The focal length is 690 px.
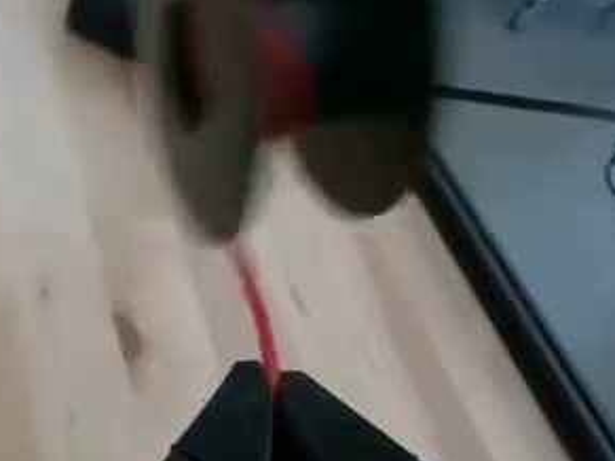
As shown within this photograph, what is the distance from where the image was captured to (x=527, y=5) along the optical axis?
9.743 feet

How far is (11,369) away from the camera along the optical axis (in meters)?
0.260

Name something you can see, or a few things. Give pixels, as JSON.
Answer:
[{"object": "reddish-orange cord", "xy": [263, 335]}]

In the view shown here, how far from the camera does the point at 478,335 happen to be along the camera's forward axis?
40.7 centimetres

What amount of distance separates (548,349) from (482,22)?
2657 millimetres

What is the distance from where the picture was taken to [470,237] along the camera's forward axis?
1.432 ft

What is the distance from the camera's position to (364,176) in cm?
13.4

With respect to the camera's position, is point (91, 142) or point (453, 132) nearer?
point (91, 142)

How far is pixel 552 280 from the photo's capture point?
6.273ft

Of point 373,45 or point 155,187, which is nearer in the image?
point 373,45

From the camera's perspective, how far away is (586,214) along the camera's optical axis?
2.220m

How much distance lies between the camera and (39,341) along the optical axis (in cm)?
27.4

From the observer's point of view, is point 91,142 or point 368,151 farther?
point 91,142

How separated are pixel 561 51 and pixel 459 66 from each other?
71.7cm

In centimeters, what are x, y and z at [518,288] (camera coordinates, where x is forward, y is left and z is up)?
(42.2, -12.2, -3.5)

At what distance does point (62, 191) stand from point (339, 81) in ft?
0.801

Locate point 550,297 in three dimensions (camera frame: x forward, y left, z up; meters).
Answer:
(1.857, -0.615, -0.175)

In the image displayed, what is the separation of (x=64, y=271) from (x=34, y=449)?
87 millimetres
